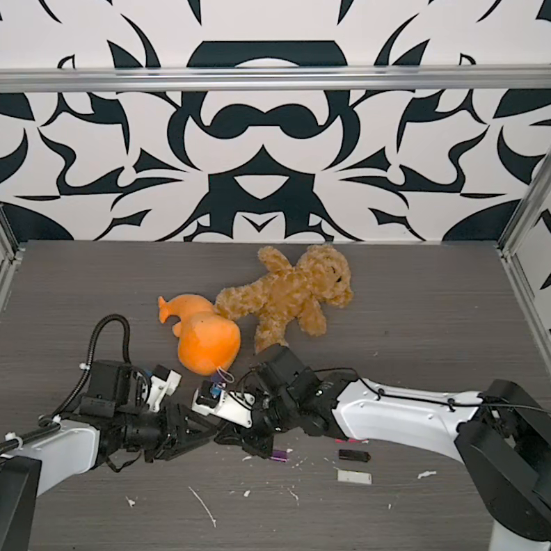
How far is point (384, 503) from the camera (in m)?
0.863
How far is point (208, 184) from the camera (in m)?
1.148
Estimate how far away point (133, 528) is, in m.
0.854
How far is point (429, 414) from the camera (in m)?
0.550
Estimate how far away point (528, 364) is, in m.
1.064
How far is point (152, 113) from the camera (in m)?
1.012
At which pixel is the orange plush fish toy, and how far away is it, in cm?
(210, 341), 96.2 cm
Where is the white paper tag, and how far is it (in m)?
(366, 478), 0.885 m
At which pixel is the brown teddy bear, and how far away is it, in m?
(301, 289), 1.061 m
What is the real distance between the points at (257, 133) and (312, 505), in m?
0.700
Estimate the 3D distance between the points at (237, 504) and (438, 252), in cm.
76.8
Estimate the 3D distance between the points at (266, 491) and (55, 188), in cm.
76.2
